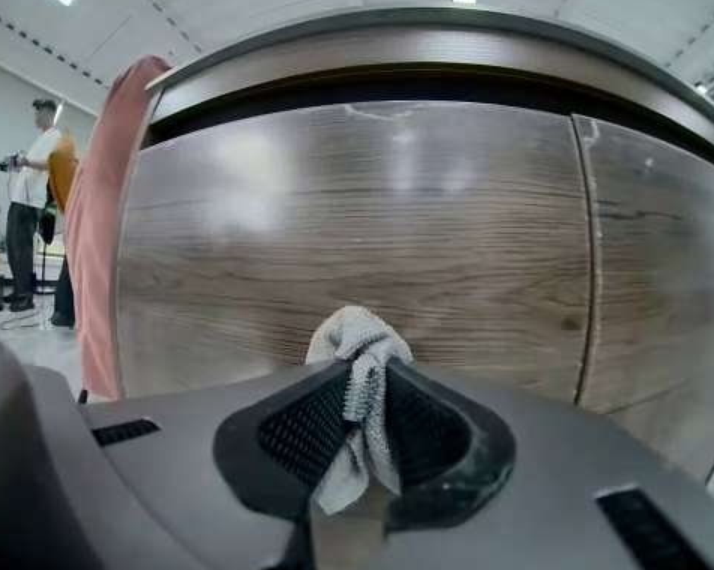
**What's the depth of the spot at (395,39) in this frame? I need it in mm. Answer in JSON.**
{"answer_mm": 97}

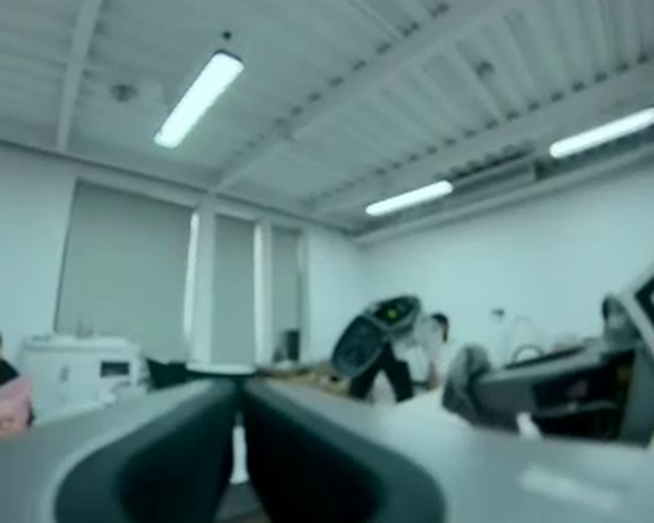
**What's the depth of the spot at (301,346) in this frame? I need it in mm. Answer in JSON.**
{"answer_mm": 4797}

